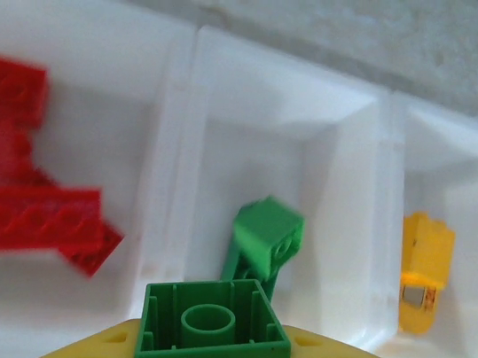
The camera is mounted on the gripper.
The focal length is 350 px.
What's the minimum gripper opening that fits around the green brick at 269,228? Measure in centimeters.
4.4
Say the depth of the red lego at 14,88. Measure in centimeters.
19.7
